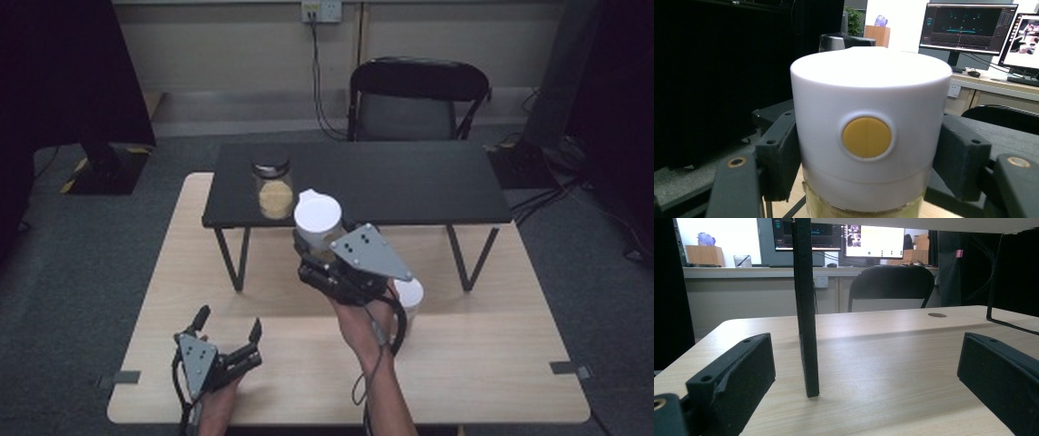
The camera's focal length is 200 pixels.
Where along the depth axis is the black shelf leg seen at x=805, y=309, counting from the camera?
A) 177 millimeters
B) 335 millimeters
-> A)
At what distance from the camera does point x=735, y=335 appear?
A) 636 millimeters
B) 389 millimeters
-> B)
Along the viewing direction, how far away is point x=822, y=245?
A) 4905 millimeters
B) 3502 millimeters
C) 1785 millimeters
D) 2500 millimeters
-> C)
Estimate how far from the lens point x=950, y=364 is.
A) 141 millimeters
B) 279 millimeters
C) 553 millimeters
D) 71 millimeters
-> B)
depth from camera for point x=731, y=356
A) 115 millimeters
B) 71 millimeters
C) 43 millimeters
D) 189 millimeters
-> B)
